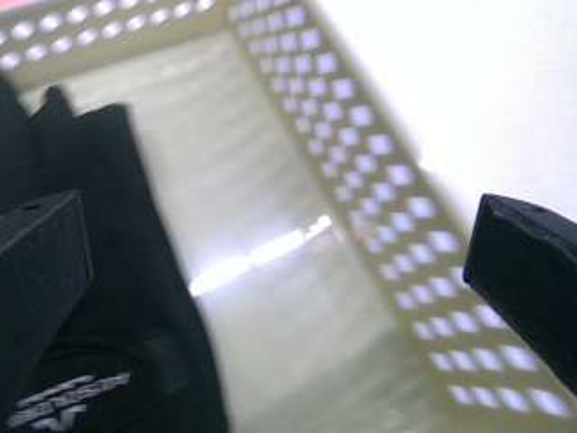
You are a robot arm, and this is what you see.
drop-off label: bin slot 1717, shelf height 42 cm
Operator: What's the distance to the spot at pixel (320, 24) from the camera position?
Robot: 17.0 cm
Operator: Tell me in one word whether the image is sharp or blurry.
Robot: Blurry
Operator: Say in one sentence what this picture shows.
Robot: A black glove-like item with pale printed lettering lies in a cream-coloured plastic basket with perforated sides, seen between two dark gripper fingers.
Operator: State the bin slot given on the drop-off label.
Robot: Bin slot 1717
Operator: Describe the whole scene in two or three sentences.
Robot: A pale yellowish basket with rows of holes in its sides fills much of the view, and a black fabric item that looks like a glove lies on the left. A bright streak of reflected light shows on the shiny bottom of the basket, and a white surface is visible outside it at the upper right. Dark gripper fingers come in from the left and right edges.
